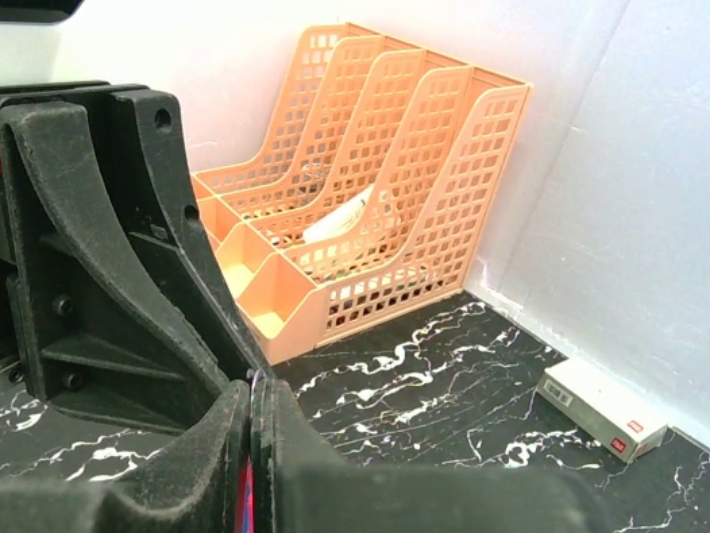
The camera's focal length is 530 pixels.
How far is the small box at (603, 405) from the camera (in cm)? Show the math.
Actual size ≈ 6.4 cm
Edge pixels: (585, 430), (620, 383)
Size in pixels = sqrt((620 - 585)^2 + (430 - 383)^2) = 59 px
Distance = focal length * actual size / size in pixels = 530 * 6.4 / 59 = 57.5 cm
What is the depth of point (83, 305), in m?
0.177
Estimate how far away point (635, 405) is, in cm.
53.5
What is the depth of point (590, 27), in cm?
54.5
